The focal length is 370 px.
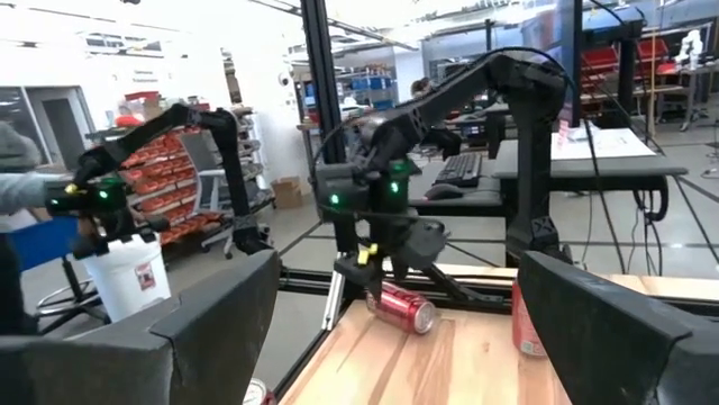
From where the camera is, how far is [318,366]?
588mm

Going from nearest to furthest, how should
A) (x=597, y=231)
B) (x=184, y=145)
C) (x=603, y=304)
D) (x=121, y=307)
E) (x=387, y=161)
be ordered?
(x=603, y=304)
(x=387, y=161)
(x=121, y=307)
(x=597, y=231)
(x=184, y=145)

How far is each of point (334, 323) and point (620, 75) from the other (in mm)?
1398

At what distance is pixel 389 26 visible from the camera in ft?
15.485

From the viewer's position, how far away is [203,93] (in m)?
4.438

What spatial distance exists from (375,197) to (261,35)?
4.246 m

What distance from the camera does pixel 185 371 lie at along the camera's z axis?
0.201ft

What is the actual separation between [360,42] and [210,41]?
185.9 cm

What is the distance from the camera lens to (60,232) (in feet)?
6.092

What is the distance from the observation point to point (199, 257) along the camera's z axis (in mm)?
3002

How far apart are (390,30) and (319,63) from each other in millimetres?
4597

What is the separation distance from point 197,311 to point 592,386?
82mm

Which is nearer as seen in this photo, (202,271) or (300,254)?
(202,271)

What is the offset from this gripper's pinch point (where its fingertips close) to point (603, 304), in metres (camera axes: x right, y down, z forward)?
(0.038, 0.002, -0.036)

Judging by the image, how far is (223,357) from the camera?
0.074m

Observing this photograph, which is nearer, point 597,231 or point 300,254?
point 597,231

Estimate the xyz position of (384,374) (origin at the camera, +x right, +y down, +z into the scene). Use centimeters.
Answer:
(3.2, 26.2, 55.4)

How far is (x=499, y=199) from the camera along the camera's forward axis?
1.085 metres

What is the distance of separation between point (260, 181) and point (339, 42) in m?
2.253

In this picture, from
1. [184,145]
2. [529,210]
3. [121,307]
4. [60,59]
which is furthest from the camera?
[60,59]

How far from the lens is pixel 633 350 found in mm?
66

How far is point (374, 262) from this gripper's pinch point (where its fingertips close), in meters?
0.434

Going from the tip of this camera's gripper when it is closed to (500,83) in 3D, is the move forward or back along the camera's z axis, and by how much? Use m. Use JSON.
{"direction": "forward", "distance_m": 0.400}

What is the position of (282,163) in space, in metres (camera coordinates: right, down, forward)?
(-0.929, -0.451, 4.144)

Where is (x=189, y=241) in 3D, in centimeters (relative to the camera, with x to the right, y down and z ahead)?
(-159.5, 34.7, 329.7)

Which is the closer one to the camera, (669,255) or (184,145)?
(669,255)

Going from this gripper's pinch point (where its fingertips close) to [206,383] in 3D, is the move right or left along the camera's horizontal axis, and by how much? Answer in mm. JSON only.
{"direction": "left", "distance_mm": 40}
